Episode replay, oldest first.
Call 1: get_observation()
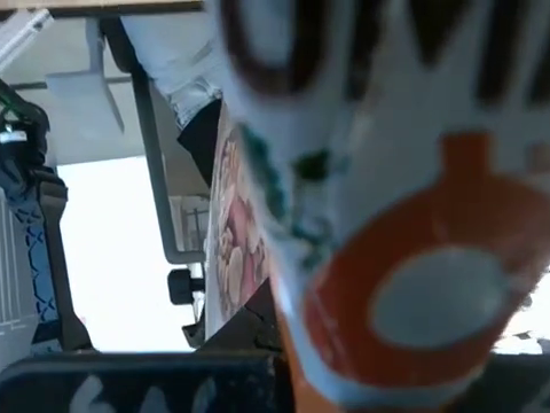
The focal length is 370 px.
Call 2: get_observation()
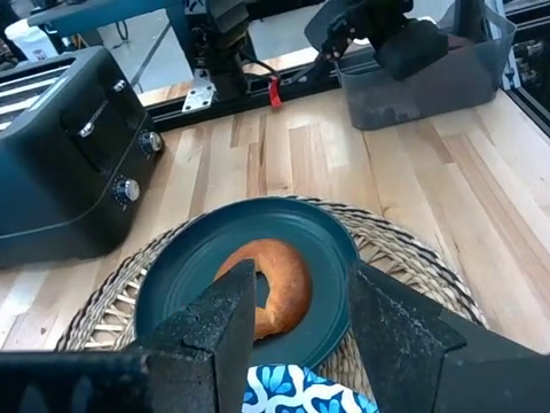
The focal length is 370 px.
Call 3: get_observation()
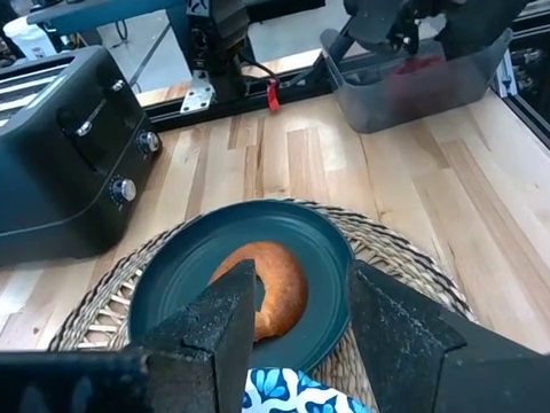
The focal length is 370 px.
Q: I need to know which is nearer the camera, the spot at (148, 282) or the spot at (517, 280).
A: spot at (517, 280)
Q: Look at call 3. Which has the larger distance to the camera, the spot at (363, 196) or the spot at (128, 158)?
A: spot at (128, 158)
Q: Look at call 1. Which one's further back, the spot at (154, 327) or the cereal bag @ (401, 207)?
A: spot at (154, 327)
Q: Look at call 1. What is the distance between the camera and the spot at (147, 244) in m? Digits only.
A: 2.1
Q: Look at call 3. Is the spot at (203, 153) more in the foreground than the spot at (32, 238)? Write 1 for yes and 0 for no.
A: 0
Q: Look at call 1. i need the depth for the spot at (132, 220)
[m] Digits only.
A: 2.1
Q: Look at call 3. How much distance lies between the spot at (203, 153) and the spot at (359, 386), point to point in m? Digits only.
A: 0.4
